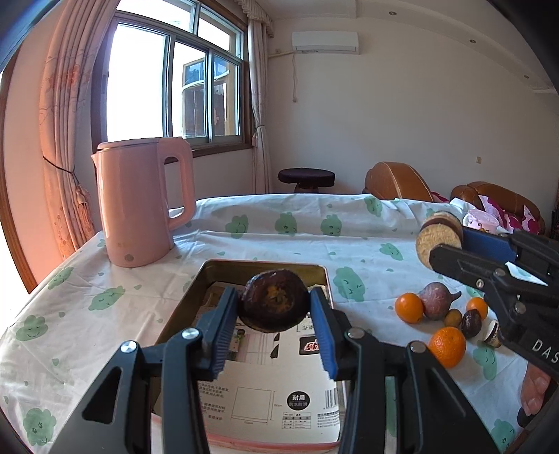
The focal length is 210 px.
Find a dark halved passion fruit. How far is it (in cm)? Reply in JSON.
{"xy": [274, 302], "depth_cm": 11.2}
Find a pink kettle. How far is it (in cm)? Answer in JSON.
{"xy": [143, 203], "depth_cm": 30.1}
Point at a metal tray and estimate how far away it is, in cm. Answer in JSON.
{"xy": [316, 271], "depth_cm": 25.0}
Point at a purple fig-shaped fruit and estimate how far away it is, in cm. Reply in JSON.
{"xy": [437, 300], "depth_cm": 18.8}
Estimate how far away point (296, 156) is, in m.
2.438
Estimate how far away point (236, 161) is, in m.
1.984
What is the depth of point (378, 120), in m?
1.964
